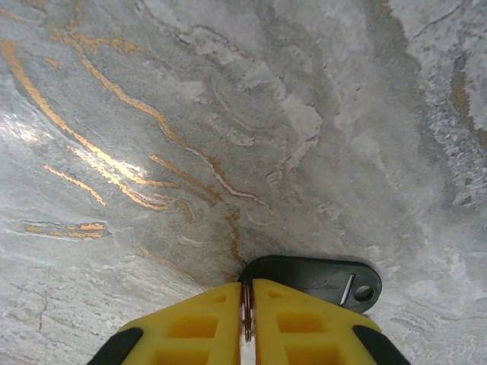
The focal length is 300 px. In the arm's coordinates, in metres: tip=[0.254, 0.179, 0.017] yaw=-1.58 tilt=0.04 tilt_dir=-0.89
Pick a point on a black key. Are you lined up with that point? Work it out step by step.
Black key: pixel (312, 277)
Spot straight below the gripper: (247, 281)
Error right in the picture ≈ 0.021 m
Error up in the picture ≈ 0.002 m
Picture right, in the arm's axes = (cos(yaw), sin(yaw)) = (cos(-1.58), sin(-1.58)) = (-0.009, -1.000)
Picture up, in the arm's axes = (-sin(yaw), cos(yaw)) = (1.000, -0.009)
Move = error right × picture right + error up × picture up = 0.021 × (-0.009, -1.000) + 0.002 × (1.000, -0.009) = (0.002, -0.021) m
Goal = tip + move = (0.254, 0.179) + (0.002, -0.021) = (0.256, 0.158) m
Distance to move = √(0.002² + (-0.021)²) = 0.021 m
Lined up (within 0.02 m)? 0.021 ≥ 0.02, so no
